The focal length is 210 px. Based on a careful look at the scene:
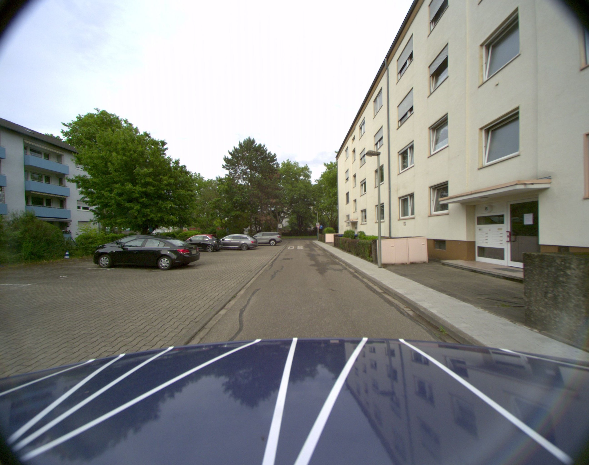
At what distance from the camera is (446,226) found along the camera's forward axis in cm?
851

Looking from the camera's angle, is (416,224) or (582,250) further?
(416,224)

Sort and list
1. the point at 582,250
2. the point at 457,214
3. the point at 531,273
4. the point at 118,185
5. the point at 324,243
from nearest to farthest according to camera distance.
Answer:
the point at 531,273, the point at 582,250, the point at 457,214, the point at 118,185, the point at 324,243

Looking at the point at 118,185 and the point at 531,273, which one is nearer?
the point at 531,273

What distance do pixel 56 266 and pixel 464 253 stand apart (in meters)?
18.2

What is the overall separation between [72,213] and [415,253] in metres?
38.6

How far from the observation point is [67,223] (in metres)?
26.1

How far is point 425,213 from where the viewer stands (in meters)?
9.93

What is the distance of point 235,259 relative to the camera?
13.0 meters

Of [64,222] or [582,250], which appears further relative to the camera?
[64,222]

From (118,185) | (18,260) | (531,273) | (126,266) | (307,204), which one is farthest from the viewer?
(307,204)

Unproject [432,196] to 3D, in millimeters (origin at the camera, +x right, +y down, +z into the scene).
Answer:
(6323, -1781, 9544)

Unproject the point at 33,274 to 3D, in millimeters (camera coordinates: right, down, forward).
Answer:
(-10697, 1610, 8437)

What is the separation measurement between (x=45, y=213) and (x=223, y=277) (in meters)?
30.2

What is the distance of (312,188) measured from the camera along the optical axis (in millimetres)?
49129

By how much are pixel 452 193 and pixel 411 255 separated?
2897 millimetres

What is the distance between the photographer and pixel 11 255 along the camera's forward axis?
32.0ft

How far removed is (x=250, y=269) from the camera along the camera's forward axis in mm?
9655

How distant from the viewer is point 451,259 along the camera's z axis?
8.31 metres

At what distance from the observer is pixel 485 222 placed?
24.5 ft

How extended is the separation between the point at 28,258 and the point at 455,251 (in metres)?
19.5

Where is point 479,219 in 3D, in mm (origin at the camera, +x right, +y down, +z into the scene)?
(6526, -528, 7342)

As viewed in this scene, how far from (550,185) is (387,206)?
929cm
